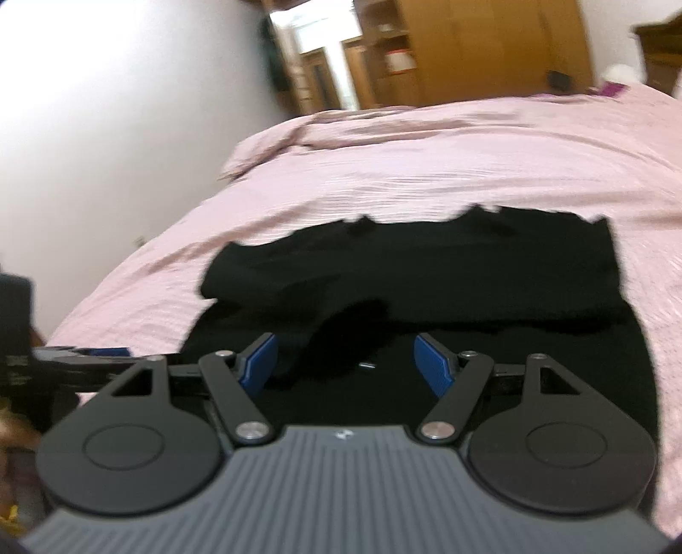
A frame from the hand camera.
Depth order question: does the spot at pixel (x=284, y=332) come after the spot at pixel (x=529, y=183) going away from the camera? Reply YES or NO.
NO
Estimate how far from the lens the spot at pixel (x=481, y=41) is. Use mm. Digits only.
1966
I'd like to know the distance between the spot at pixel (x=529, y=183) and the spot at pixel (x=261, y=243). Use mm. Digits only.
424
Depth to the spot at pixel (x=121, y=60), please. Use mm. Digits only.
1325
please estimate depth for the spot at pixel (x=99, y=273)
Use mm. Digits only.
1376
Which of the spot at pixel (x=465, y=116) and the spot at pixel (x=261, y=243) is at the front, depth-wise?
spot at pixel (x=261, y=243)
